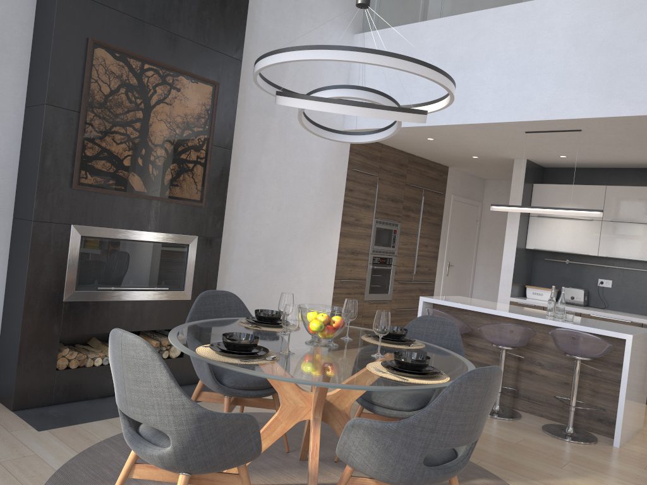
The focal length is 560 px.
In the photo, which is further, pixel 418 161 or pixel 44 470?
pixel 418 161

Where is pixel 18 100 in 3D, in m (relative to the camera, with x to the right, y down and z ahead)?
(-2.00, -0.93, 3.67)

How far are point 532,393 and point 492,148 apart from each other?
2715 mm

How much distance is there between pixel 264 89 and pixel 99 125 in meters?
1.43

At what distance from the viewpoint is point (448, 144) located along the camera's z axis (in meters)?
6.27

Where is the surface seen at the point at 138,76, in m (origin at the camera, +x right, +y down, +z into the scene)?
(-1.30, -1.16, 3.92)

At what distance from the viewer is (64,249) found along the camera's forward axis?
144 inches

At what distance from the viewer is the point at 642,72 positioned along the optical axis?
13.9 feet

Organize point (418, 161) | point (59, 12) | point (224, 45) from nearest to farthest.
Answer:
1. point (59, 12)
2. point (224, 45)
3. point (418, 161)

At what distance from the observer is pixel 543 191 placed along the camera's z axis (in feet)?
22.1

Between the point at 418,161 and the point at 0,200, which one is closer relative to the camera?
the point at 0,200

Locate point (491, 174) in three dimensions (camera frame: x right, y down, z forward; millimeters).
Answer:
(2472, -997, 8227)

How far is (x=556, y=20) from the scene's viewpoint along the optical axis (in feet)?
15.4

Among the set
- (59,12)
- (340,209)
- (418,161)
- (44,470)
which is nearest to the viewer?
(44,470)

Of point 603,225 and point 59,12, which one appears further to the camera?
point 603,225

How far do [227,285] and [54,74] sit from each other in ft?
7.59

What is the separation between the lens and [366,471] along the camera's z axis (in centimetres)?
224

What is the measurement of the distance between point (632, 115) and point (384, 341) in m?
2.81

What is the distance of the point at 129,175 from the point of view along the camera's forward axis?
3.94 meters

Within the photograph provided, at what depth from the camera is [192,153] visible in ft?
14.2

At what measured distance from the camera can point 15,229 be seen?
3.67 meters

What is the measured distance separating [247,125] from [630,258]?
4.31 m

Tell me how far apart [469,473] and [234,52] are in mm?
3538
